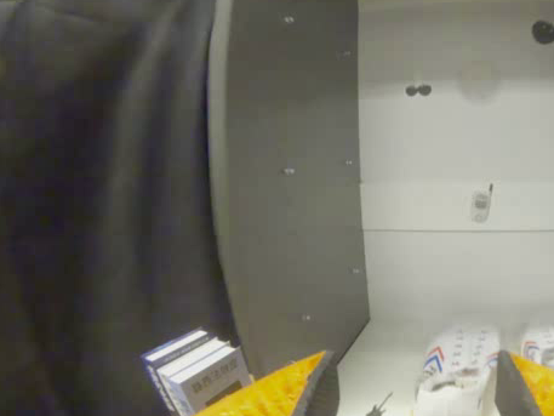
Depth of point column 206, row 355 from the viewer (inches)?
24.9 inches
Along the viewing direction, how far away is point column 298, row 160 (inches)?
15.2 inches
Which sits in front relative to the camera, point column 230, row 347 or point column 360, row 109?
Point column 360, row 109
Okay, point column 480, row 20 versus point column 469, row 309: which one's closer to the camera?
Point column 480, row 20
